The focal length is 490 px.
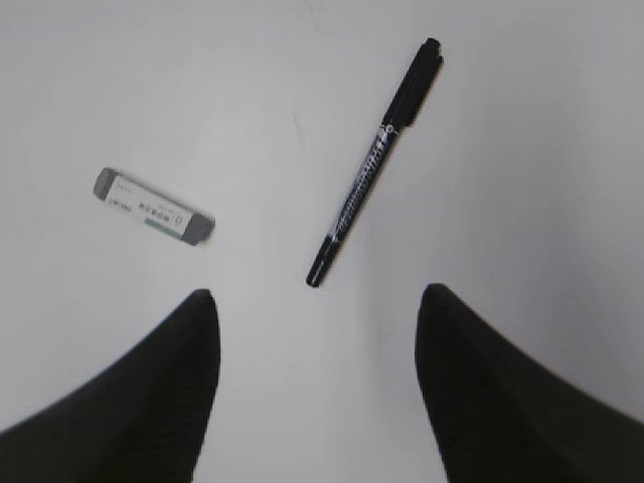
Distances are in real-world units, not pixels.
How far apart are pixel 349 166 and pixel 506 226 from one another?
86 mm

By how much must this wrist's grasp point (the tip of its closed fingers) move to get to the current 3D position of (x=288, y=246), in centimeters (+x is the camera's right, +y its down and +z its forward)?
(-1.8, -1.3, 13.9)

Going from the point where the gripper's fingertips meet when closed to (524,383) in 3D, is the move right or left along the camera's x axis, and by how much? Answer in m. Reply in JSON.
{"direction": "right", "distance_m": 0.033}

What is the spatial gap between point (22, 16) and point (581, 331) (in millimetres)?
335

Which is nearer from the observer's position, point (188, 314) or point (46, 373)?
point (188, 314)

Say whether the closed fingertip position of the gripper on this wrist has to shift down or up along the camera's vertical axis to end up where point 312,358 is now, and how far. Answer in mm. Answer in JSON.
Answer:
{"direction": "down", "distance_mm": 47}

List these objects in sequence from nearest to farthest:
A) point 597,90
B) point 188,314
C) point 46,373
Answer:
point 188,314
point 597,90
point 46,373

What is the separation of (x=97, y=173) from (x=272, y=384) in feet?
0.479

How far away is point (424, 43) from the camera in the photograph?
0.810ft

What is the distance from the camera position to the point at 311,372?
26.3 cm

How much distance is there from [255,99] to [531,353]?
19.5cm

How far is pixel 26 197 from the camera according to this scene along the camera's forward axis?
26.7cm

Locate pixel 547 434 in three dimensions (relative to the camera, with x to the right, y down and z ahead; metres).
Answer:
(0.029, 0.027, 0.064)

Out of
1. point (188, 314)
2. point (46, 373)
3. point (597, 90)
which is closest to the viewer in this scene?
point (188, 314)

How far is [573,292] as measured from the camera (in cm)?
25.4

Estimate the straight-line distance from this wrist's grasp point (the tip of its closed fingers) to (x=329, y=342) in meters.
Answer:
0.146

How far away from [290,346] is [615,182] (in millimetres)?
186

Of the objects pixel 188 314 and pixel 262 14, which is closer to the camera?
pixel 188 314

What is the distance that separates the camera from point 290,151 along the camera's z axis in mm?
259

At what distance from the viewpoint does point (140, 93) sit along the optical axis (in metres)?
0.262

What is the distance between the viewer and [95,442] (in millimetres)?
63

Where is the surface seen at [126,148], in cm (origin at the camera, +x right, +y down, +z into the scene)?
(-10.5, -4.0, 26.3)

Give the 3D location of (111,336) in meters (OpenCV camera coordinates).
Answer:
(-0.115, 0.061, 0.268)

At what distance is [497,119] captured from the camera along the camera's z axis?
0.829 ft

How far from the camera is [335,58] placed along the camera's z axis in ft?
0.840
